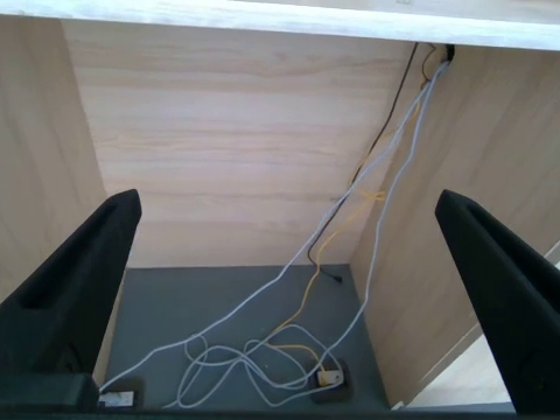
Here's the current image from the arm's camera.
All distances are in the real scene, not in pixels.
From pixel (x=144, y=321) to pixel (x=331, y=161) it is 26.7 inches.
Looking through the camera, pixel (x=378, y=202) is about 43.5 inches away.
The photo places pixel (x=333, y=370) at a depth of 42.7 inches.
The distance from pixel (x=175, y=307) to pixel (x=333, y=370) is 18.8 inches.
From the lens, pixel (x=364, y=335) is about 45.6 inches away.
